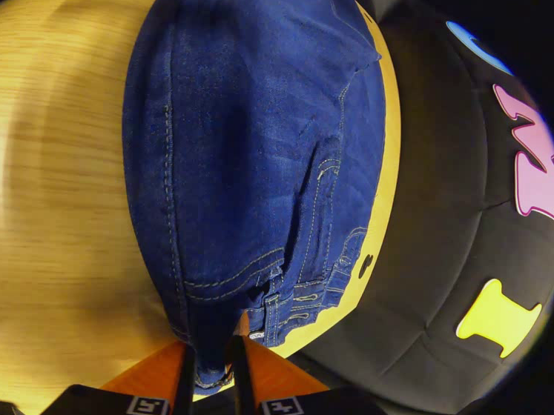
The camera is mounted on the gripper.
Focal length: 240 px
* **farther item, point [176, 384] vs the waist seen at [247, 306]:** the waist seen at [247, 306]
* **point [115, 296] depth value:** 90 mm
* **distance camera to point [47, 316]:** 60 mm
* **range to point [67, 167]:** 65 mm
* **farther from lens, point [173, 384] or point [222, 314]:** point [222, 314]
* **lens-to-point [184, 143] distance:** 87 mm
